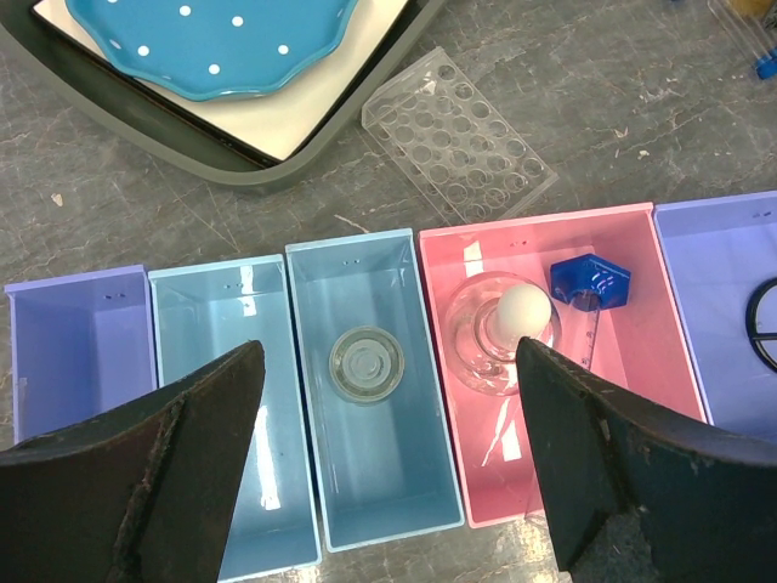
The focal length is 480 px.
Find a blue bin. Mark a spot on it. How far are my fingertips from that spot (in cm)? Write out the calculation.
Where the fingertips would meet: at (390, 352), depth ≈ 14.9 cm
Blue bin: at (366, 486), depth ≈ 31.8 cm
Ahead = object depth − fingertip depth = 31.8 − 14.9 = 16.9 cm
Right of the fingertips ≈ -1.8 cm
Down from the fingertips ≈ 11.1 cm
Straight-line distance = √(ahead² + right² + down²) = √(16.9² + (-1.8)² + 11.1²) = 20.3 cm
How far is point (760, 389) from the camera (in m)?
0.351
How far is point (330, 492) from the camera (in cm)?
29.4
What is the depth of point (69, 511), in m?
0.062
